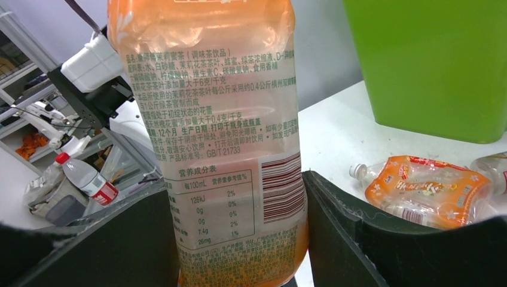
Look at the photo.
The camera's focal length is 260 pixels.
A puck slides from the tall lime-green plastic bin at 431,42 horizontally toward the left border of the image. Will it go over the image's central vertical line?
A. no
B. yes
B
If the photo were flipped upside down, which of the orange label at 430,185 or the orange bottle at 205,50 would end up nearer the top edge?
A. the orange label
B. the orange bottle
A
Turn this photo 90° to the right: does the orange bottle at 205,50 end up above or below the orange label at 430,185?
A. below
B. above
B
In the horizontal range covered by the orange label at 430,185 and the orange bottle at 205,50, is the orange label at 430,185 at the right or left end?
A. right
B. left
A
